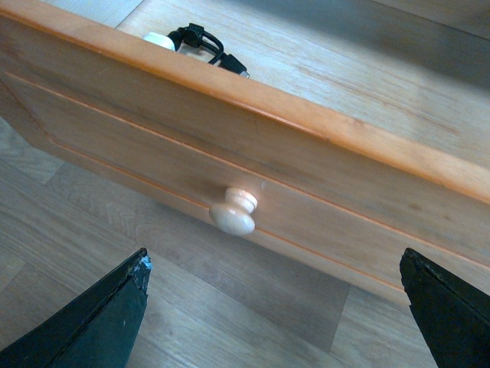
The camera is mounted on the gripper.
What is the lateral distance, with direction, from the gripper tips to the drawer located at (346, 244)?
right: 1.8 in

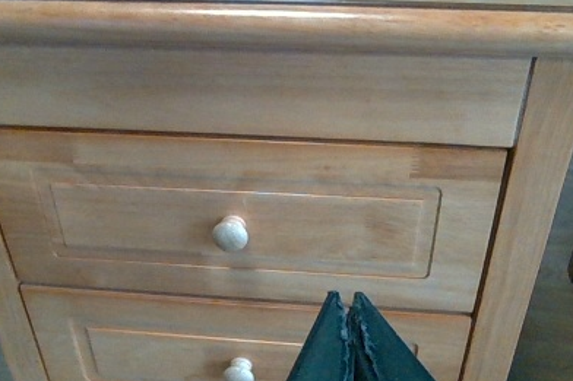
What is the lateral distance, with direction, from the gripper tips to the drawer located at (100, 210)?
left: 5.8 in

